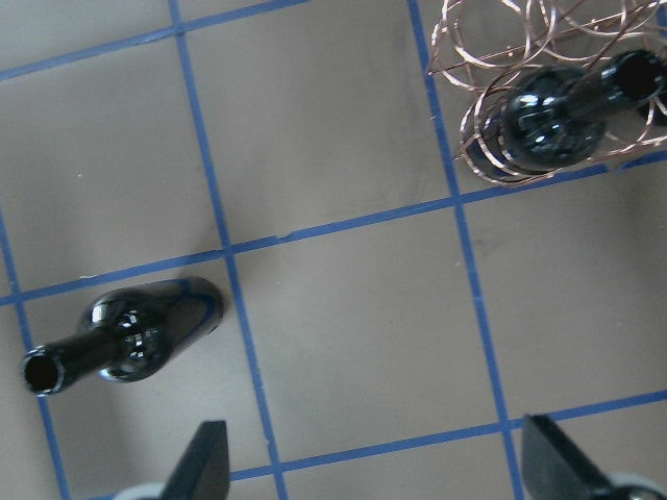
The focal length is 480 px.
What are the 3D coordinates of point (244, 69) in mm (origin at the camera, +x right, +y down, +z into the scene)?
(-99, -185, 500)

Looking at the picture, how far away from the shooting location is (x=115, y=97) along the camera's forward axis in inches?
20.04

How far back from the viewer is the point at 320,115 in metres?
0.50

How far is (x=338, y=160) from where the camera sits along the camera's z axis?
499 millimetres

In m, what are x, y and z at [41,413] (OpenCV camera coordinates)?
(-0.330, 0.184, 0.529)

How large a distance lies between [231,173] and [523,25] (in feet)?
1.09

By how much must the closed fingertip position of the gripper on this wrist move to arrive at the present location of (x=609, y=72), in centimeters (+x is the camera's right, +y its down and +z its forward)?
(13.2, -15.3, 9.5)

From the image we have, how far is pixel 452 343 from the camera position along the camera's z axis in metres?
0.50

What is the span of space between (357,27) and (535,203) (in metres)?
0.26

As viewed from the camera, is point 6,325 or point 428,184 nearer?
point 428,184

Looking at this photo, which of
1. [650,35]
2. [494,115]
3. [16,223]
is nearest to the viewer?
[494,115]

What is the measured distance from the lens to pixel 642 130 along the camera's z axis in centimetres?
47.8

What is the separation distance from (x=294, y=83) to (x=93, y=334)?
315 millimetres

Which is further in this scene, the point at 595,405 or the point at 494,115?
the point at 595,405

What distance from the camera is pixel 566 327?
0.49 meters

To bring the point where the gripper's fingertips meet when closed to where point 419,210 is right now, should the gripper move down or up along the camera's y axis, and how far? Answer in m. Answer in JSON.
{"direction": "up", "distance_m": 0.097}

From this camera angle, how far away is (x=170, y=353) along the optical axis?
36.0 centimetres

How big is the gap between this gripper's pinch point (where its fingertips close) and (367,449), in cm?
38.3

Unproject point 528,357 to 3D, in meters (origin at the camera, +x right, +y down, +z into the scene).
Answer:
(0.195, 0.114, 0.496)

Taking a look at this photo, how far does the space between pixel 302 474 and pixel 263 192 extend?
0.30m

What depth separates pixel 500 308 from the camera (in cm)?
49.5

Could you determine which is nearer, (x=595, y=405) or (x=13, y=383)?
(x=595, y=405)

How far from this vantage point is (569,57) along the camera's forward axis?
0.48 metres

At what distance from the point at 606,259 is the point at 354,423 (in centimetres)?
30.8

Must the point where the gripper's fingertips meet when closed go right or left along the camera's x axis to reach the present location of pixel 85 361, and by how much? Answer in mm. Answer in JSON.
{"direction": "left", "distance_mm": 162}

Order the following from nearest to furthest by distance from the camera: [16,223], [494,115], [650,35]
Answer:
[494,115], [650,35], [16,223]

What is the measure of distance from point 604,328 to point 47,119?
2.050ft
